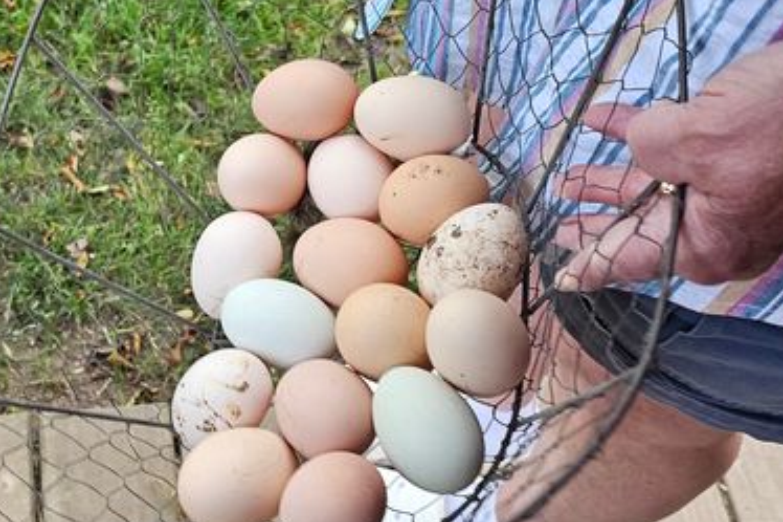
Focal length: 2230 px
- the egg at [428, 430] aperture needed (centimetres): 3.8
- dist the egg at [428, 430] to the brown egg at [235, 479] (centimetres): 8.1
